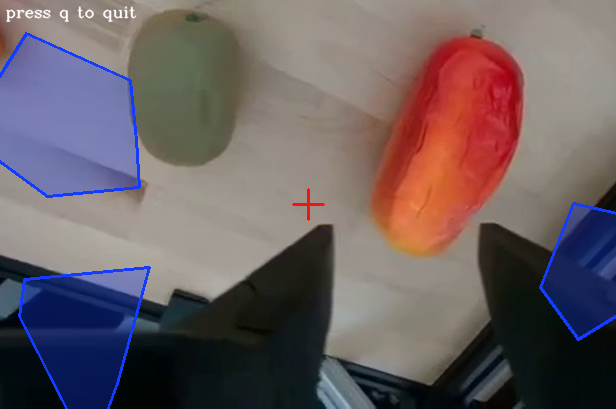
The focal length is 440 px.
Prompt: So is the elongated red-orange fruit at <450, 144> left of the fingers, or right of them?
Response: Right, that's it.

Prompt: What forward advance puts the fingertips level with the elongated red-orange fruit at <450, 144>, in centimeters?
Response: Around 8.8 centimetres forward.

